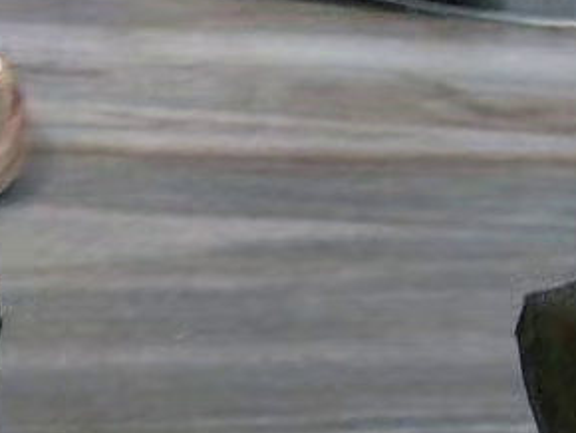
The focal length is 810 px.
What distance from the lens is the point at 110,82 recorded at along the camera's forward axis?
32.0cm

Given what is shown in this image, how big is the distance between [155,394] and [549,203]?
6.14 inches

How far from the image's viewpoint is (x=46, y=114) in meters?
0.290

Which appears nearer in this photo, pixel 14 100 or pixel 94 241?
pixel 94 241

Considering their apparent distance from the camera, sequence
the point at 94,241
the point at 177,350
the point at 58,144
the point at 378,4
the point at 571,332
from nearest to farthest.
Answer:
1. the point at 571,332
2. the point at 177,350
3. the point at 94,241
4. the point at 58,144
5. the point at 378,4

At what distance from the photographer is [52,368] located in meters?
0.177

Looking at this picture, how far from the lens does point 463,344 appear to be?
204 mm

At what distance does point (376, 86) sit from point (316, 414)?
200 mm

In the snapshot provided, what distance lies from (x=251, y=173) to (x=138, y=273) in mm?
68

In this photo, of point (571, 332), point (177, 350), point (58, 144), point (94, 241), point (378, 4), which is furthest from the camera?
point (378, 4)

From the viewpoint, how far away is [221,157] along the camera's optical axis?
0.275 m

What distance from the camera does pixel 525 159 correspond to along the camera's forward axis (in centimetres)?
30.2

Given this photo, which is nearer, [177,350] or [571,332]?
[571,332]

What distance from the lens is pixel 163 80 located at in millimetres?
328

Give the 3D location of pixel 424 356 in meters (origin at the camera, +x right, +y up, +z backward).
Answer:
(0.032, -0.034, -0.197)

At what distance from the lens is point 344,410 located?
17.8 cm

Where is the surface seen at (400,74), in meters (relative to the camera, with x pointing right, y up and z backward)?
(0.048, 0.061, -0.362)

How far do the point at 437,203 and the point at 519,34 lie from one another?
7.58 inches

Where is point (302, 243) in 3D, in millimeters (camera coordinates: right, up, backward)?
(4, -8, -235)

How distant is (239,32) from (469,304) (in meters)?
0.213

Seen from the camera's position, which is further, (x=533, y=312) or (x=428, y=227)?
(x=428, y=227)

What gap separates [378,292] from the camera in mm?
218

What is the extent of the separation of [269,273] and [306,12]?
9.25 inches
